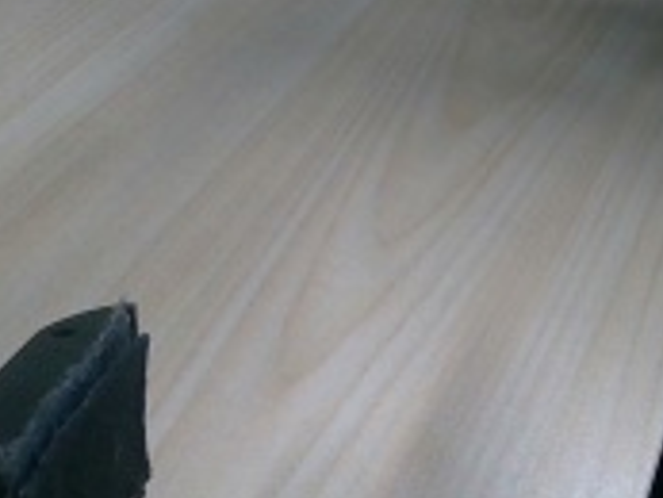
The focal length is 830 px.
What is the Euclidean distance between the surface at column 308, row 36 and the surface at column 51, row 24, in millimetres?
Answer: A straight line from the surface at column 308, row 36 to the surface at column 51, row 24 would be 61 millimetres long.
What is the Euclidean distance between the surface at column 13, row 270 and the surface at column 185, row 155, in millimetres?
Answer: A straight line from the surface at column 13, row 270 to the surface at column 185, row 155 would be 45 millimetres long.
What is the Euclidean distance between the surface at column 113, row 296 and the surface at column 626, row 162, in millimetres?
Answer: A straight line from the surface at column 113, row 296 to the surface at column 626, row 162 would be 129 millimetres long.
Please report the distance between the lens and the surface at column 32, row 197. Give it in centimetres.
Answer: In this image, the depth of the surface at column 32, row 197 is roughly 16.7 centimetres.
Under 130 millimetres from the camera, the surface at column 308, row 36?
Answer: Nope
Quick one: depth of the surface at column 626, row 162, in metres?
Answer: From the lens, the surface at column 626, row 162 is about 0.208 metres away.
